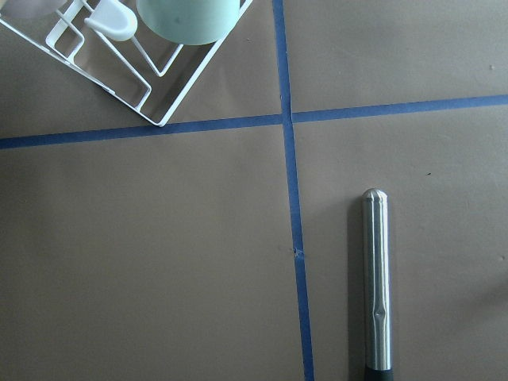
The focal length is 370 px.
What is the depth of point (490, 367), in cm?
37.7
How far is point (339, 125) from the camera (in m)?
0.361
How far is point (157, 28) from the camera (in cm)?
25.6
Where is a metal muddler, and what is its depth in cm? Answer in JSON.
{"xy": [376, 263], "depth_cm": 35.1}
